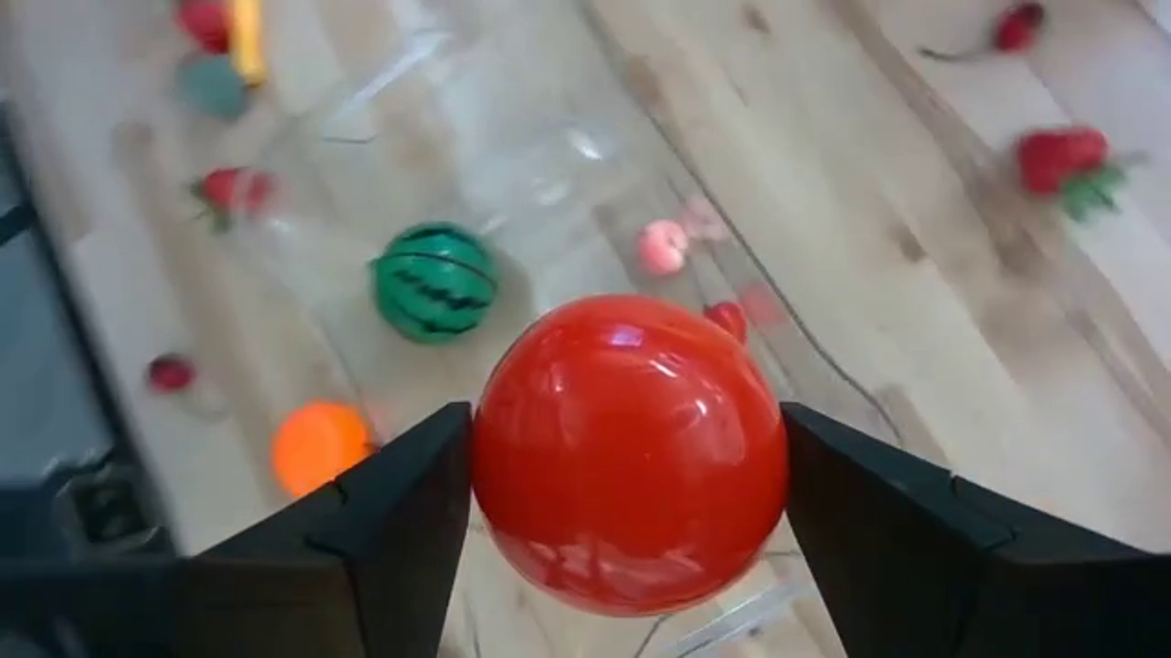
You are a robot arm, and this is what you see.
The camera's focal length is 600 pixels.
**What's the actual width across the glossy red tomato at (x=632, y=456)? Use millimetres. Reply in plain English.**
I'd say 50 mm.

**Can you tell how far the glossy red tomato at (x=632, y=456) is from the camera? Use millimetres. Reply in plain English.**
Roughly 89 mm.

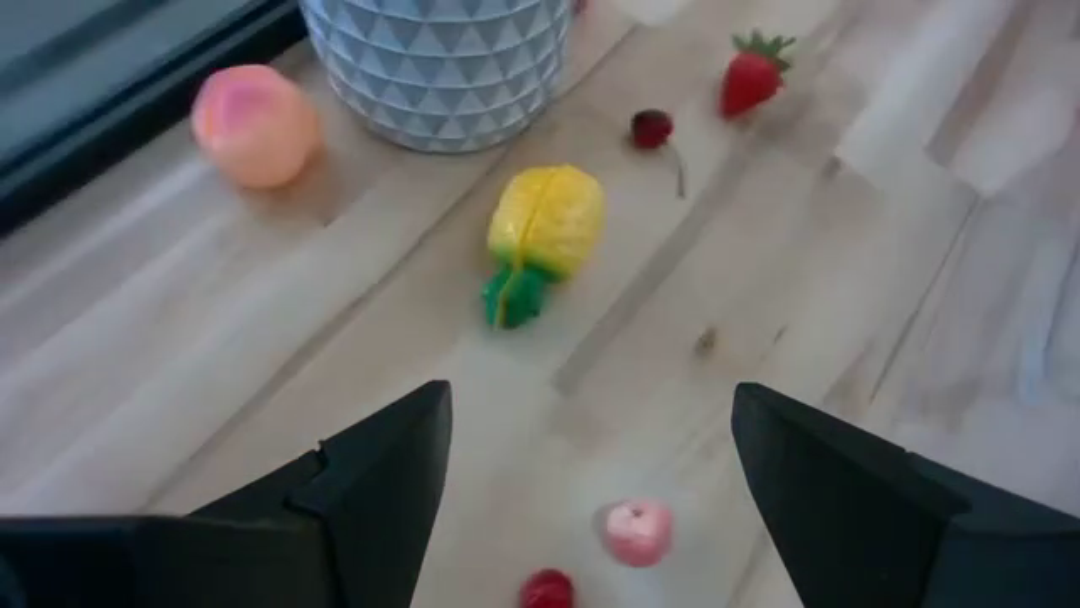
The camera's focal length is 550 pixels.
**What's the actual width across the small pink fruit at (x=638, y=524)? Use millimetres. Reply in plain English.**
I'd say 28 mm.

**Can you tell how far the small pink fruit at (x=638, y=524) is from the camera? Use millimetres. Reply in plain English.**
Roughly 219 mm.

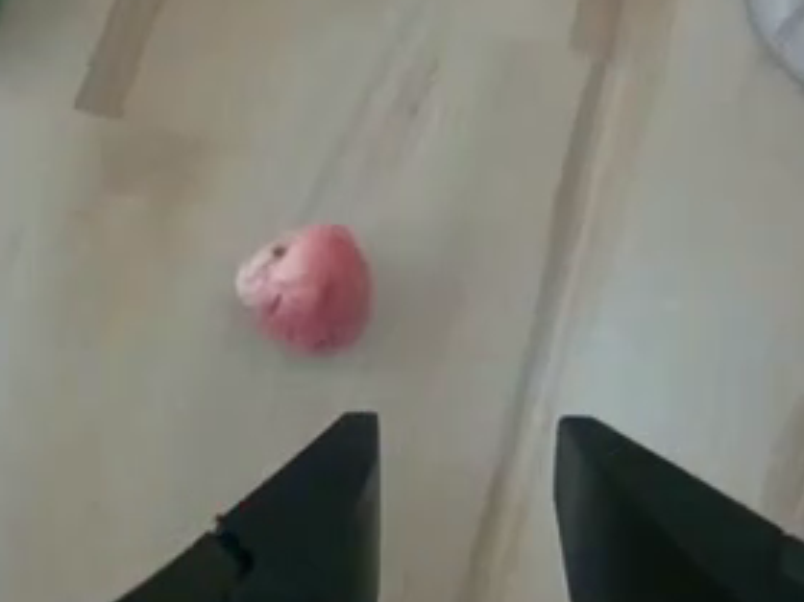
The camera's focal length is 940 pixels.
**Can you tell how far the small pink fruit is from the camera? Use millimetres. Reply in plain English.**
Roughly 193 mm.

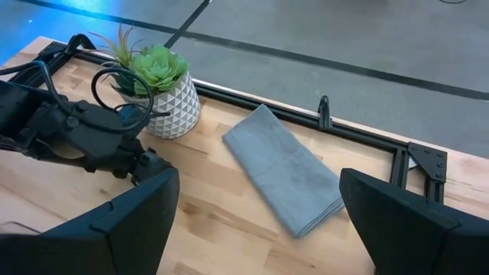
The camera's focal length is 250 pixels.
**Can you tell how far the grey cloth is from the camera? Use millimetres. Reply in plain English.**
Roughly 441 mm.

